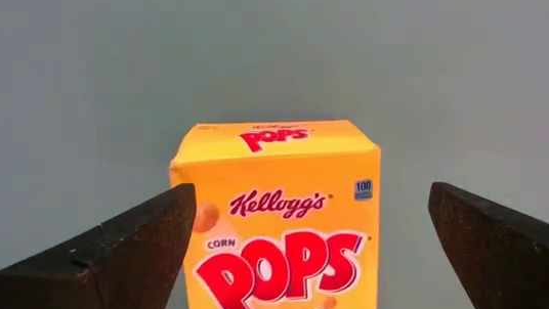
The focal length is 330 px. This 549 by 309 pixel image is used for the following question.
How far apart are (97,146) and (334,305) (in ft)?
0.375

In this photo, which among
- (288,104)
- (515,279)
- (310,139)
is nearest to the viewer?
(515,279)

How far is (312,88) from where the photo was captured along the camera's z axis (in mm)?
135

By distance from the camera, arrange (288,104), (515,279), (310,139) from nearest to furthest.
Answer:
(515,279), (310,139), (288,104)

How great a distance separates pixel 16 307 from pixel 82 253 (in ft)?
0.060

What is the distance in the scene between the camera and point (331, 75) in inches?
5.27

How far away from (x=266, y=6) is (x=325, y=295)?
0.356 ft

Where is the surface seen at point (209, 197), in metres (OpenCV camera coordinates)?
(-0.020, 0.014, 0.107)

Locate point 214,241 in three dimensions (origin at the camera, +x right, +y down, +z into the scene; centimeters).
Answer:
(-2.0, 2.9, 11.1)

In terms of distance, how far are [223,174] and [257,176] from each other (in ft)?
0.035

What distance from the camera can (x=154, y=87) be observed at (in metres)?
0.135

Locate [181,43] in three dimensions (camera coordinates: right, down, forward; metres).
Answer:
(-0.036, -0.043, 0.130)

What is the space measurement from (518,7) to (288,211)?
0.122 m

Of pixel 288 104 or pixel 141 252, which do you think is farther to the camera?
pixel 288 104

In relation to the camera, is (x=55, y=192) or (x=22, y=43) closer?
(x=22, y=43)

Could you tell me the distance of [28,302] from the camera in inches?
1.92

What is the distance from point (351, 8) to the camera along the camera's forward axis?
12.6cm

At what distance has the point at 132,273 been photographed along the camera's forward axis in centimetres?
7.4

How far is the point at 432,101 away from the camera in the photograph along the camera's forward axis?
0.137 metres

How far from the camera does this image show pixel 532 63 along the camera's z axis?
0.132 meters

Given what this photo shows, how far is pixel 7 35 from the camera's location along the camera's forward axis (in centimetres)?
12.9
